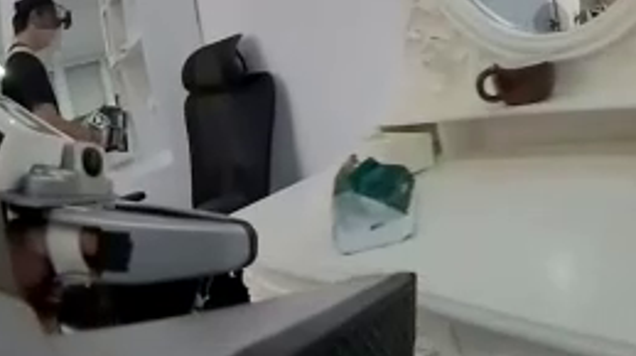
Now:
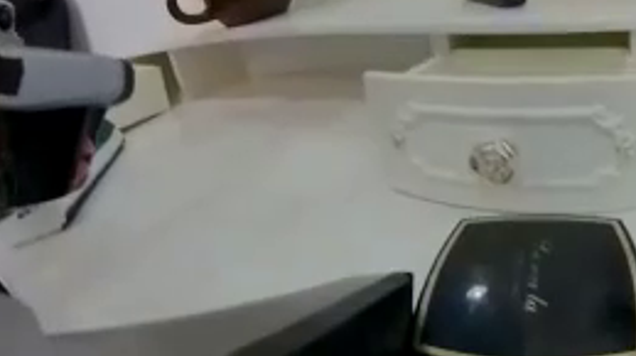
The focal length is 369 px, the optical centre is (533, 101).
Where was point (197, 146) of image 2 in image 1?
[495, 187]
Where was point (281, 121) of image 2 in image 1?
[558, 170]
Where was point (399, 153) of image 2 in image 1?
out of view
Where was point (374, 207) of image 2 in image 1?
out of view
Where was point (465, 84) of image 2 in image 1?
out of view
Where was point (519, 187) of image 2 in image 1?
out of view
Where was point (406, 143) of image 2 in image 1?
out of view
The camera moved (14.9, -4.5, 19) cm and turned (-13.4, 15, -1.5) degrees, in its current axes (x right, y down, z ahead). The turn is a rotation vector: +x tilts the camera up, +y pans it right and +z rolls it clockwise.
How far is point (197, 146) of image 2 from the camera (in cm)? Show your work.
Same point in image 1: (495, 187)
Lens distortion: too large to triangulate
Depth by eye ≈ 29.4 cm
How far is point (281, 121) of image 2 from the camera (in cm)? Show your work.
Same point in image 1: (558, 170)
Lens distortion: too large to triangulate
Depth by eye ≈ 32.8 cm
